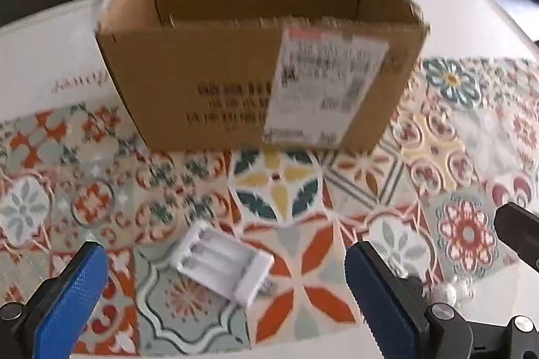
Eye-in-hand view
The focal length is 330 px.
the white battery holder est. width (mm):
50
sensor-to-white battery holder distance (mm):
262
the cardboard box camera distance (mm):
206
